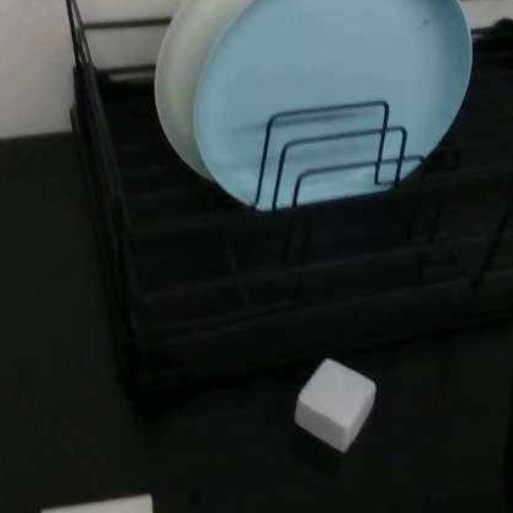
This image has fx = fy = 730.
Q1. The white cube at pixel 338,396 would end up on which side, right or left, if the picture were turned through 360°?
A1. Right.

Q2. Suppose the white cube at pixel 338,396 gets flicked horizontally so it leaves the picture as soon as possible. Does it go right or left?
A2. Right.

